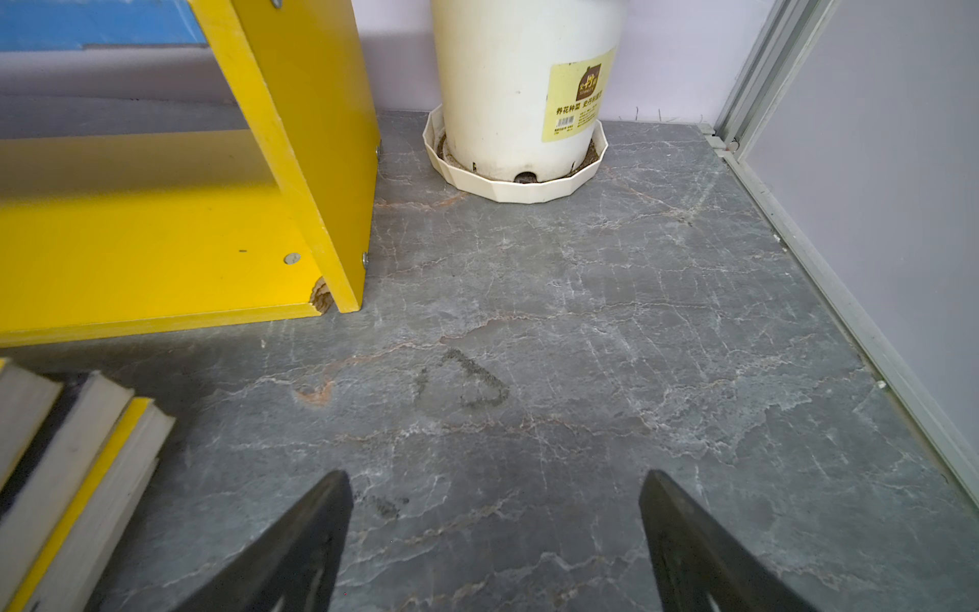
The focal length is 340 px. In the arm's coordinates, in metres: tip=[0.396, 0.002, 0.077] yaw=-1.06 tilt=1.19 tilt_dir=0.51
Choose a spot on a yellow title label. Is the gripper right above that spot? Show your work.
Yellow title label: pixel (579, 79)
Where the gripper would land: (488, 535)
Error right in the image: about 0.060 m
Error up in the image: about 0.226 m
Image right, in the arm's axes = (cos(yaw), sin(yaw)) = (cos(-1.06), sin(-1.06)) = (0.489, -0.872)
Image up, in the arm's axes = (-sin(yaw), cos(yaw)) = (0.872, 0.489)
Move = error right * image right + error up * image up = 0.060 * (0.489, -0.872) + 0.226 * (0.872, 0.489) = (0.226, 0.058) m
Goal = tip + move = (0.396, 0.002) + (0.226, 0.058) = (0.622, 0.060) m
Distance to move = sqrt(0.226^2 + 0.058^2) = 0.233 m
Lined up (within 0.02 m)? 0.233 >= 0.02, so no
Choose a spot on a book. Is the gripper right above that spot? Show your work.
Book: pixel (86, 393)
Where the gripper would land: (488, 535)
Error right in the image: about -0.150 m
Error up in the image: about 0.035 m
Image right, in the arm's axes = (cos(yaw), sin(yaw)) = (cos(-1.06), sin(-1.06)) = (0.489, -0.872)
Image up, in the arm's axes = (-sin(yaw), cos(yaw)) = (0.872, 0.489)
Move = error right * image right + error up * image up = -0.150 * (0.489, -0.872) + 0.035 * (0.872, 0.489) = (-0.043, 0.148) m
Goal = tip + move = (0.396, 0.002) + (-0.043, 0.148) = (0.353, 0.150) m
Distance to move = sqrt((-0.043)^2 + 0.148^2) = 0.154 m
Lined up (within 0.02 m)? 0.154 >= 0.02, so no
